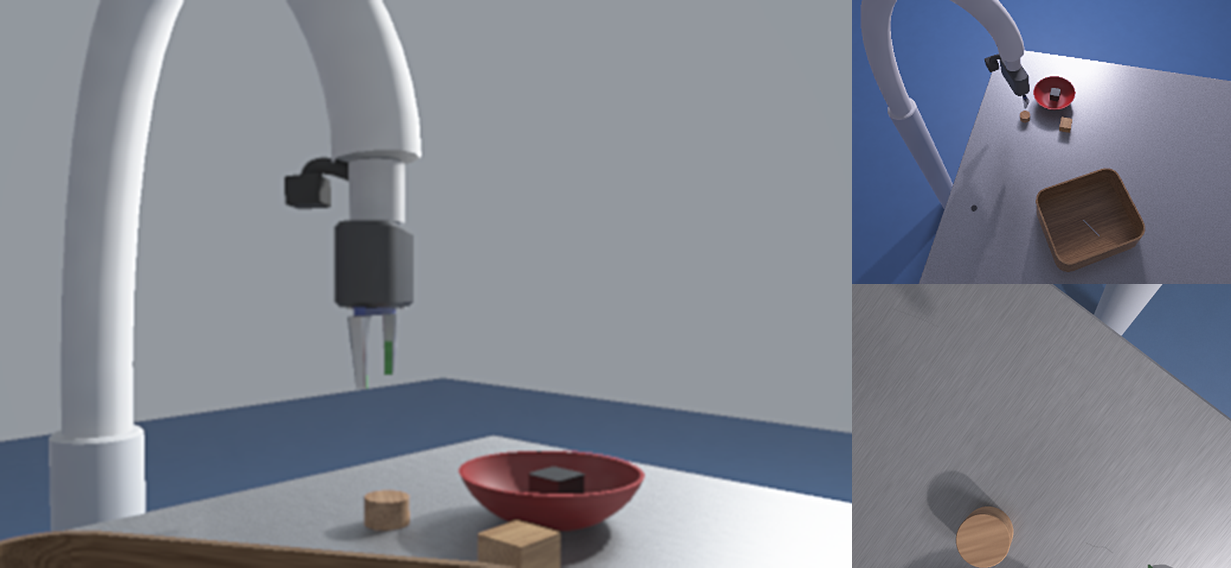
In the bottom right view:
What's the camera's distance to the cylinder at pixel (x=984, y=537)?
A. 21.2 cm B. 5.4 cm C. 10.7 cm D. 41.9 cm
A. 21.2 cm
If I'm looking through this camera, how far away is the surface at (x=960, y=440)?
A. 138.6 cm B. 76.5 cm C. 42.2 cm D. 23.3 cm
D. 23.3 cm
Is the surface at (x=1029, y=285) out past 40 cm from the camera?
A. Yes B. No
B. No
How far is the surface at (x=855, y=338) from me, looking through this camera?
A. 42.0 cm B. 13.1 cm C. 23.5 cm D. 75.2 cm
C. 23.5 cm
